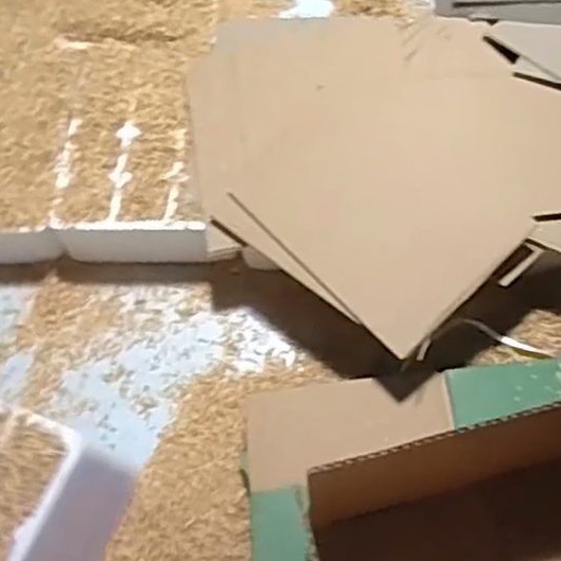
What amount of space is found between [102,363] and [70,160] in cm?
21.2

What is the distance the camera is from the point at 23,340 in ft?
2.567

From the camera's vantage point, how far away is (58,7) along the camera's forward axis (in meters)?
0.878

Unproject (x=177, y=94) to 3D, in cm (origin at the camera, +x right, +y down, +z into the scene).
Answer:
(-11.1, -20.4, 81.5)

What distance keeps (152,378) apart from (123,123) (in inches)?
10.74

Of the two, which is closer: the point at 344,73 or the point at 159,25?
the point at 344,73

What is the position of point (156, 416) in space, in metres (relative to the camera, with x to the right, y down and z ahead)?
(-0.118, 0.130, 0.739)

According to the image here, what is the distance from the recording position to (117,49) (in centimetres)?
84.8

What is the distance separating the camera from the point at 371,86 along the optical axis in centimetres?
77.0

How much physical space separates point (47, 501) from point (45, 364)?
32.3 cm

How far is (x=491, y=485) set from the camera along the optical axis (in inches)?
24.69

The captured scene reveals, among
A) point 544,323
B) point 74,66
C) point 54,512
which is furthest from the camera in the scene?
point 74,66

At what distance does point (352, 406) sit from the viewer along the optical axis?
69.0 cm

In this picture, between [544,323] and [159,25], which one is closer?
[544,323]

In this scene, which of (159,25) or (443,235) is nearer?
(443,235)

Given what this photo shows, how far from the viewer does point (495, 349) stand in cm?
72.9

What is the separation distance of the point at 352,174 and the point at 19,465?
0.435 m

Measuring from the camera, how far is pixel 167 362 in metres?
0.762

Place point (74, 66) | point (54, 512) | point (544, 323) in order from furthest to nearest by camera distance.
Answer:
point (74, 66) → point (544, 323) → point (54, 512)

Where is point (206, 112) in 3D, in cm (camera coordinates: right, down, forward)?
(-7.7, -17.7, 78.4)

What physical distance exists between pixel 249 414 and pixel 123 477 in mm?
215

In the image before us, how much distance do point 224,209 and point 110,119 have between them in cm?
17.6

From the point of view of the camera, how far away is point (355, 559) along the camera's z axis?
0.612m
